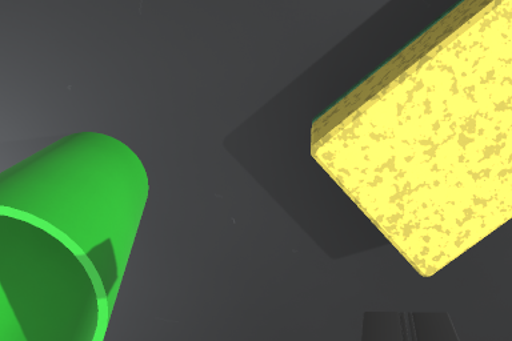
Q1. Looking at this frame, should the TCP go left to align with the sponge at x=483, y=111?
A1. no

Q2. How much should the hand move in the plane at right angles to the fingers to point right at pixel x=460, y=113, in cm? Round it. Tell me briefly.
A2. Approximately 3 cm right and 3 cm up.

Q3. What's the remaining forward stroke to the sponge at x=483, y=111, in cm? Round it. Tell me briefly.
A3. About 12 cm.

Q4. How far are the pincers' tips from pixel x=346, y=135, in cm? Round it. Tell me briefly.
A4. roughly 12 cm

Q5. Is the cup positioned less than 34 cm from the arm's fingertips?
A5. yes

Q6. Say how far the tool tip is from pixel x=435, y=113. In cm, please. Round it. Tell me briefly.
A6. About 12 cm straight-line.

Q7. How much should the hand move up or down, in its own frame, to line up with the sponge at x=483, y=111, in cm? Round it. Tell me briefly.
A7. Go 3 cm up.

